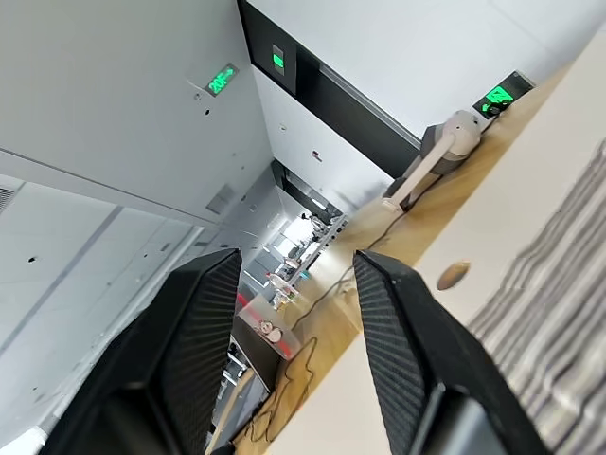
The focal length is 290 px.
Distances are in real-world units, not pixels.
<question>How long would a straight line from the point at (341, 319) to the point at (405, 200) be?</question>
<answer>37.3 centimeters.</answer>
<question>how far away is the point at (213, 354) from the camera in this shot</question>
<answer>7.8 centimeters.</answer>
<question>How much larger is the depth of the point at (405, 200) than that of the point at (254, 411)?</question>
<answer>11.4 centimeters.</answer>
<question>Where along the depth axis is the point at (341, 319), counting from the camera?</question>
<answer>60.4 centimeters.</answer>
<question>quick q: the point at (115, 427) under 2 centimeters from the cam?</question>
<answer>No.</answer>
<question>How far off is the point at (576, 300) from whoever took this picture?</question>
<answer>18.1 centimeters.</answer>
